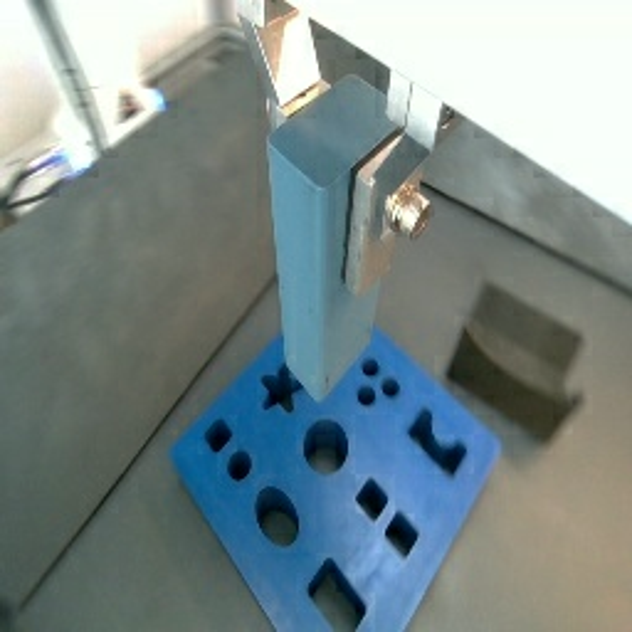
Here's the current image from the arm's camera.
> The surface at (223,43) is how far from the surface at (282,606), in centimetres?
About 91.8cm.
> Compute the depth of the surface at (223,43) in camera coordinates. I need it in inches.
About 35.9in.
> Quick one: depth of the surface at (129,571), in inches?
About 14.4in.
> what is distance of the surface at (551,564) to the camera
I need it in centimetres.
About 35.8cm.
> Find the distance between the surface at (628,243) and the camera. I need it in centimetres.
About 49.8cm.
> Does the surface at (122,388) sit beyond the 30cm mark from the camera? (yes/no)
Yes.
